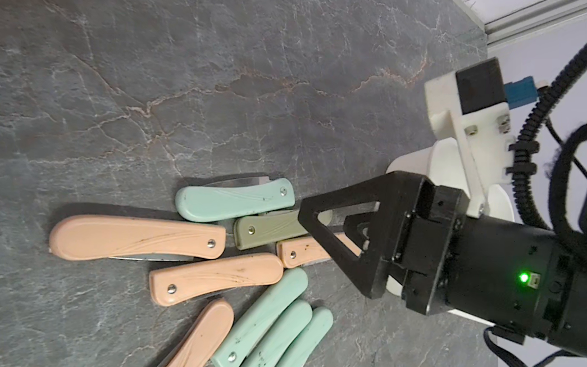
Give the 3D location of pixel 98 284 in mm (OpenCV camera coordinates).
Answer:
(-108, 53, 212)

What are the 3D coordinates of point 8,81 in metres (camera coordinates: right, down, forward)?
(-0.140, -0.045, 0.200)

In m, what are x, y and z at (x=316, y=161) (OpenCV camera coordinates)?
(0.022, -0.017, 0.343)

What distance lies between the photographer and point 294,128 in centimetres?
32.9

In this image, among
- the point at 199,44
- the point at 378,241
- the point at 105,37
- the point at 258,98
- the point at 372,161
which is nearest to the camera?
the point at 378,241

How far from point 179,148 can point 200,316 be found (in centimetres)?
10.4

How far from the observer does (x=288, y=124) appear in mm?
324

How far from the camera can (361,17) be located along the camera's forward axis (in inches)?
16.31

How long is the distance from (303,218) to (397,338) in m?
0.24

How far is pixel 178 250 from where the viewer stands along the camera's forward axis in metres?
0.24

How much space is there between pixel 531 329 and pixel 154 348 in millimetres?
207

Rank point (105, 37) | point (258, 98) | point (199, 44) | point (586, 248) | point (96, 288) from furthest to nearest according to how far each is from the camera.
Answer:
1. point (258, 98)
2. point (199, 44)
3. point (105, 37)
4. point (96, 288)
5. point (586, 248)

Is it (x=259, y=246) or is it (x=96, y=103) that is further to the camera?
(x=259, y=246)

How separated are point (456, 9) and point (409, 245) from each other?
0.51 m

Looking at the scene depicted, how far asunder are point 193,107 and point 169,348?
149 mm

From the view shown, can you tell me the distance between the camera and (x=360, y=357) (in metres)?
0.35

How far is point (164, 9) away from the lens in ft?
0.86

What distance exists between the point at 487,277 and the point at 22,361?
231 mm

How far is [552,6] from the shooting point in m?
0.64

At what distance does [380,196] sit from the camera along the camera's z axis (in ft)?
0.65

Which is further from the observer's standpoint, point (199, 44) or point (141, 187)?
point (199, 44)

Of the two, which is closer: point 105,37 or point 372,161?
point 105,37

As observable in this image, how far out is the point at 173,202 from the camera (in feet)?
0.81
